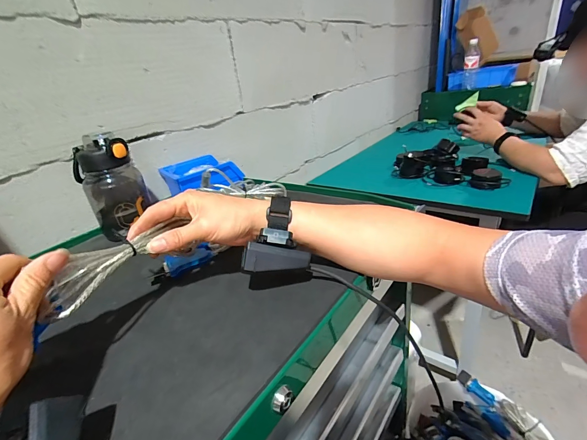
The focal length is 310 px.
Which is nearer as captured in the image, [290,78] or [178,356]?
[178,356]

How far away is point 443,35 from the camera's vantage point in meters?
1.64

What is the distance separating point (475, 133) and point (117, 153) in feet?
3.41

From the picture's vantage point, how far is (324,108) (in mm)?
1061

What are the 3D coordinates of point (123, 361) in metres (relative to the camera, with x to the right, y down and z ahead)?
(-0.157, 0.131, 0.288)

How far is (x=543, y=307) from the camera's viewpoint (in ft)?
0.82

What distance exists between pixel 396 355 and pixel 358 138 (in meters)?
0.91

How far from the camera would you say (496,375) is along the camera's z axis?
45.00 inches

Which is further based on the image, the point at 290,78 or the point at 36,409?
the point at 290,78

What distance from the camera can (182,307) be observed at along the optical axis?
348 millimetres

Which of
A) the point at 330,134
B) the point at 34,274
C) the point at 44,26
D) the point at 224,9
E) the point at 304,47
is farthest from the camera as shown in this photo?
the point at 330,134

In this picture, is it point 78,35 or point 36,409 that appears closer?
point 36,409

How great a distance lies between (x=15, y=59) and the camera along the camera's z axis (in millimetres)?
454

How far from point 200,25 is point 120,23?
0.571 feet

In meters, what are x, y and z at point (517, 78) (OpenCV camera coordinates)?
(1.104, -0.697, 1.541)

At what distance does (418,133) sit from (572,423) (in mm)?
1173

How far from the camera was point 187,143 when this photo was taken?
0.70 metres

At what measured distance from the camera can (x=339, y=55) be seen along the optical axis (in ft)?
3.78

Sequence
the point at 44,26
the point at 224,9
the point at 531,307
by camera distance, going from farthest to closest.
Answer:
the point at 224,9, the point at 44,26, the point at 531,307

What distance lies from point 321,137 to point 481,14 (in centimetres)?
151.6

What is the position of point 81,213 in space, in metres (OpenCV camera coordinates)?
(-0.372, -0.012, 0.547)

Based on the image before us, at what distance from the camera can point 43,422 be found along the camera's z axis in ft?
0.62

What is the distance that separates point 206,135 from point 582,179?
0.95 m
